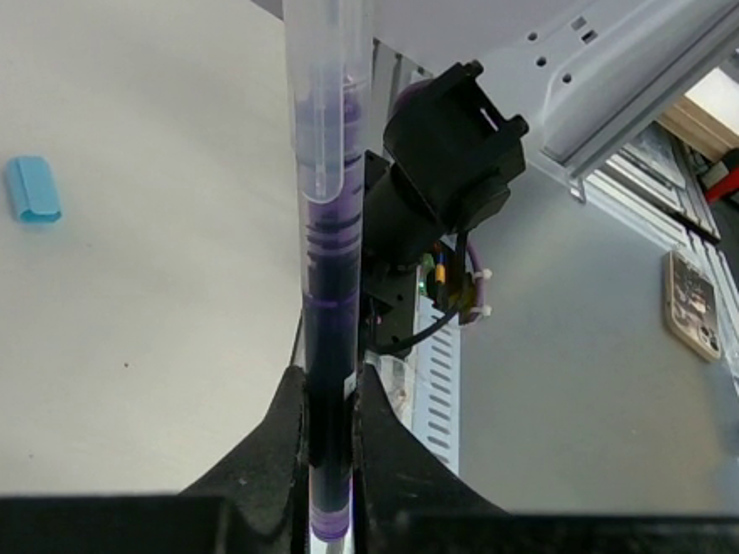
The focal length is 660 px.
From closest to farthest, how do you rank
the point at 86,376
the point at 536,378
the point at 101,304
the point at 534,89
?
1. the point at 86,376
2. the point at 101,304
3. the point at 534,89
4. the point at 536,378

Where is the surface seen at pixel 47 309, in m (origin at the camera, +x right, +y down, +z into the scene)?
(-0.171, 0.017, 0.341)

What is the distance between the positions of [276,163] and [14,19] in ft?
0.677

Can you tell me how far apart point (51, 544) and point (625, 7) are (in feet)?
1.406

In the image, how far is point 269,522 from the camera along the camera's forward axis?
0.070 m

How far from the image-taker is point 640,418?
1.926 ft

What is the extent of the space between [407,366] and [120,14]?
35.3 cm

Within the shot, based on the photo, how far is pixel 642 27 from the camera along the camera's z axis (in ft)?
1.270

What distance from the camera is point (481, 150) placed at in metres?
0.403

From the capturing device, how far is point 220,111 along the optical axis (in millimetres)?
514

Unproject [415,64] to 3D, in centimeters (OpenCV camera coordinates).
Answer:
(5.1, -23.6, 74.1)

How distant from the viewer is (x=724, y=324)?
31.45 inches

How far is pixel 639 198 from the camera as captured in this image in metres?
0.878

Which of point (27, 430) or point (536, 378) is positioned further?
point (536, 378)

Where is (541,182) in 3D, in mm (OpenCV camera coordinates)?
(191, -106, 748)

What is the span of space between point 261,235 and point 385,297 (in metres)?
0.097

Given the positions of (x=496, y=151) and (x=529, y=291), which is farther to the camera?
(x=529, y=291)

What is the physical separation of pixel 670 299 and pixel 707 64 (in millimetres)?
246

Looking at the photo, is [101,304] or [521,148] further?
[521,148]

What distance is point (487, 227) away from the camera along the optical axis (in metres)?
0.629

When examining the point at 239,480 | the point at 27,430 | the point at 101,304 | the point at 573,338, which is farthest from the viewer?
the point at 573,338

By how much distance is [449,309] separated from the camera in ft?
1.713

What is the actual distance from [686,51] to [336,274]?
705 mm
